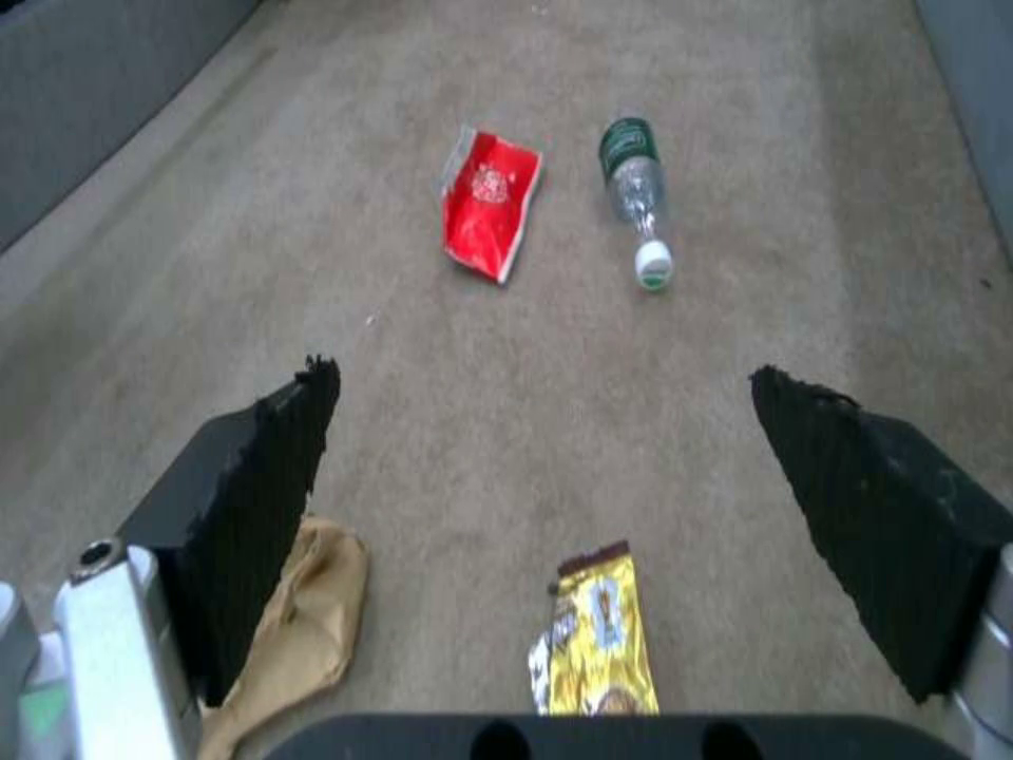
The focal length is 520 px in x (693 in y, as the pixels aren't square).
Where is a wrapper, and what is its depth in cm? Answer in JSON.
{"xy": [597, 643], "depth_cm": 31.7}
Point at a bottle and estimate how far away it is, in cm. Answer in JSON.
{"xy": [636, 190], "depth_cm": 49.7}
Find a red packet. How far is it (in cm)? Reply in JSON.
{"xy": [489, 201], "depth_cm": 55.5}
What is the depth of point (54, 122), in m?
0.82
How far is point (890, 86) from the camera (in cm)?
59.3
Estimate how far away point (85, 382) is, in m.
0.58
